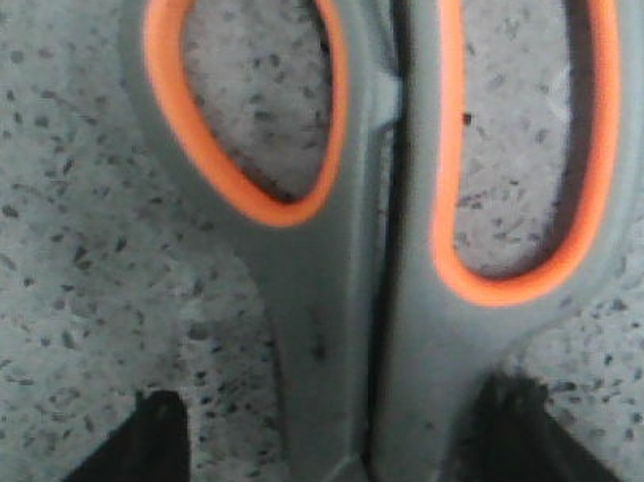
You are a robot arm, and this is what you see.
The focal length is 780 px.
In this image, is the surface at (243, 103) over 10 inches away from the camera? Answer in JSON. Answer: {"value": false}
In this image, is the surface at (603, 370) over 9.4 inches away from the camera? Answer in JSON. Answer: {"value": false}
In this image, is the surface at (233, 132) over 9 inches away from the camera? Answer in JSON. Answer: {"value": false}
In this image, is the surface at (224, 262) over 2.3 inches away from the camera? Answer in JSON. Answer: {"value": true}
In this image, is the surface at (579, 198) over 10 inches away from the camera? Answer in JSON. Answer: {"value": false}
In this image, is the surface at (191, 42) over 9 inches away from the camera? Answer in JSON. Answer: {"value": false}
